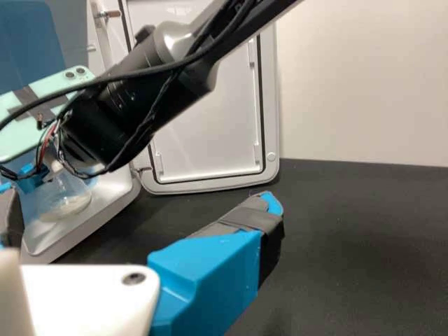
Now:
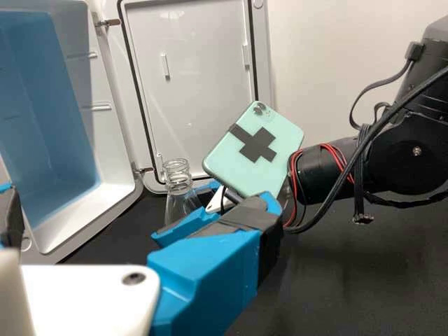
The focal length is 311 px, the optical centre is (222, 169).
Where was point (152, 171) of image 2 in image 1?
[150, 170]
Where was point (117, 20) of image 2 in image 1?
[117, 12]
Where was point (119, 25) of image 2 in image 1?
[119, 17]
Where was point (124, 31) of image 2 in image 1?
[124, 23]
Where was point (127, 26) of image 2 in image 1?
[127, 19]
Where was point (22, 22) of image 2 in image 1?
[18, 12]
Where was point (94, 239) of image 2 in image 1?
[87, 241]
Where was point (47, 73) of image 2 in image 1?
[43, 65]
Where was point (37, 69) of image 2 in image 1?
[33, 61]
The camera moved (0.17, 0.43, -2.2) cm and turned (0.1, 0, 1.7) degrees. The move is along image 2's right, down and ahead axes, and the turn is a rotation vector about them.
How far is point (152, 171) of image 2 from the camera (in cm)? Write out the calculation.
In image 1: (150, 170)
Lens distortion: small
With the camera's turn undone = (150, 170) rotated by (-0.1, 0, -1.7) degrees = (150, 173)
Shift in x = 150 - 152 = -2 px, too small to triangulate
Depth by eye ≈ 61.1 cm
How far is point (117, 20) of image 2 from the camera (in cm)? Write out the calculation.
In image 1: (117, 12)
Lens distortion: small
With the camera's turn undone = (117, 12) rotated by (-0.1, 0, -1.7) degrees = (112, 16)
Shift in x = 112 - 117 = -5 px, too small to triangulate
Depth by eye ≈ 49.9 cm
